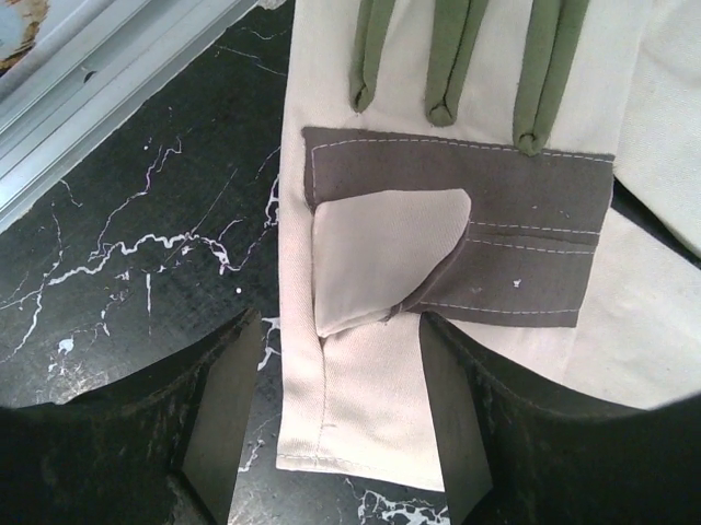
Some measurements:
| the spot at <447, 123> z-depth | 0.174 m |
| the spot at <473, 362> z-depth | 0.095 m |
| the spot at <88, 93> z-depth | 0.202 m |
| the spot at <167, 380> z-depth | 0.085 m |
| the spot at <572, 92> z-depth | 0.176 m |
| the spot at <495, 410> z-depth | 0.073 m |
